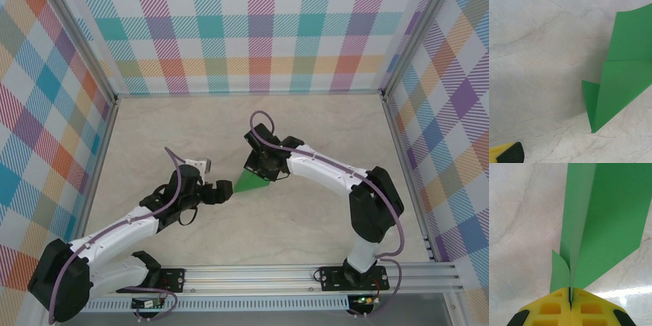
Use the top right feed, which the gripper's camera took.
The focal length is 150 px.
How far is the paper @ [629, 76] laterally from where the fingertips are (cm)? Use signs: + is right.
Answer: 4.8
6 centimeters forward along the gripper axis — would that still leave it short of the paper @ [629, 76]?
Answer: yes
